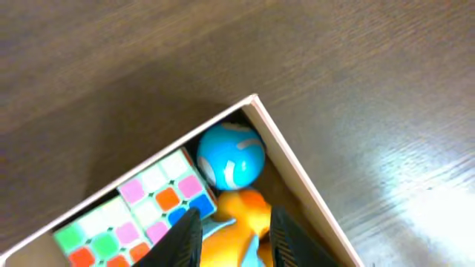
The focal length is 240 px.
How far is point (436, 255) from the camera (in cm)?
27.1
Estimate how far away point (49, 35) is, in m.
0.228
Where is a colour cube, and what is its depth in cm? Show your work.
Pixel: (167, 189)
Edges: (134, 216), (200, 178)
Apparent span = √((200 - 134)² + (216 - 178)²) = 76 px
Actual span ≈ 5.8 cm
Distance = focal length · actual span / apparent span = 240 · 5.8 / 76 = 18.3 cm
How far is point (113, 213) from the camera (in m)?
0.181
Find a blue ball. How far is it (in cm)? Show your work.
Pixel: (231, 153)
Edges: (197, 156), (264, 156)
Apparent span = 264 - 197 = 67 px
Actual span ≈ 5.4 cm
Distance = focal length · actual span / apparent span = 240 · 5.4 / 67 = 19.3 cm
